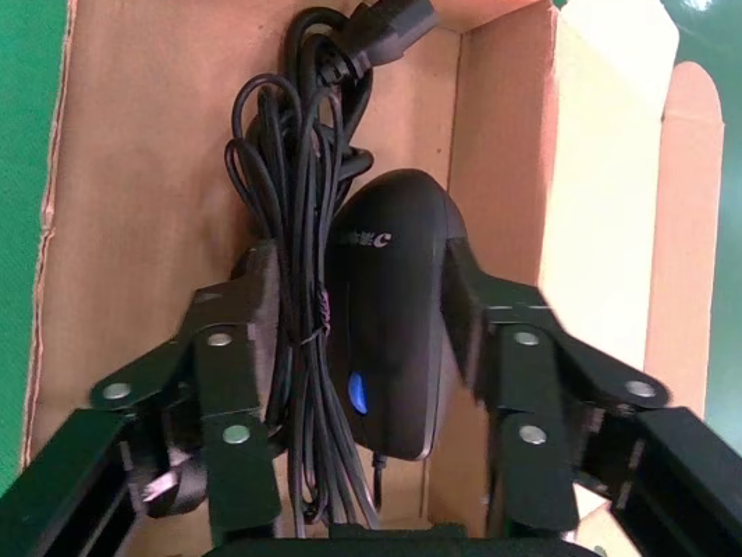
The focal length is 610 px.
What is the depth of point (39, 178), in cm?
18.4
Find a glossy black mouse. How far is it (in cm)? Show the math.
Position in the image: (389, 312)
Edges: (375, 455), (399, 171)
Size in pixels = √((399 - 375)² + (455 - 171)²) = 285 px
Actual size ≈ 9.2 cm
Distance from the camera = focal length · actual size / size in pixels = 610 · 9.2 / 285 = 19.7 cm
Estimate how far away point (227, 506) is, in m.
0.081
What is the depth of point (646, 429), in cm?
9.5
